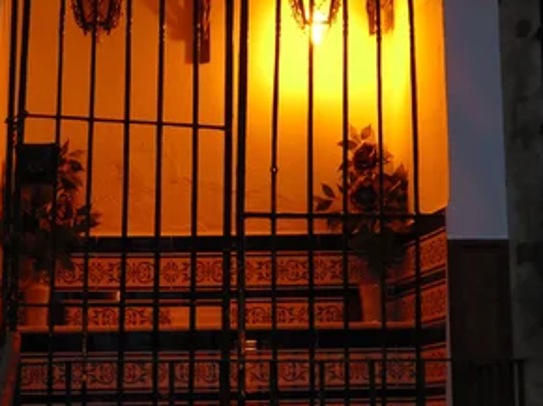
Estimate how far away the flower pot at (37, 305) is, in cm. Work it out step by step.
Opposite edges: (35, 280), (35, 330)
True size ≈ 27.4 cm
Size in the image = 330 - 280 = 50 px
Focal length ≈ 1470 px
Distance from the camera = focal length × true size / size in the image = 1470 × 27.4 / 50 = 805.6 cm
